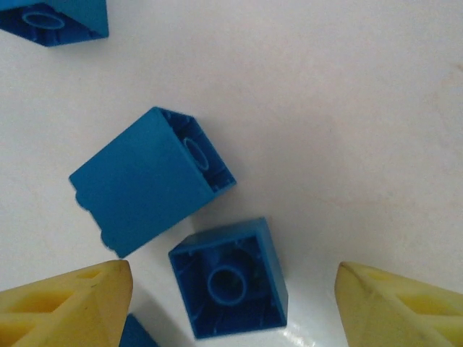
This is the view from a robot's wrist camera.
lateral and vertical gripper move to the upside-down blue lego seen at <230, 285> (centimeters; use signs: + is right and down) = [-0.1, 0.6]
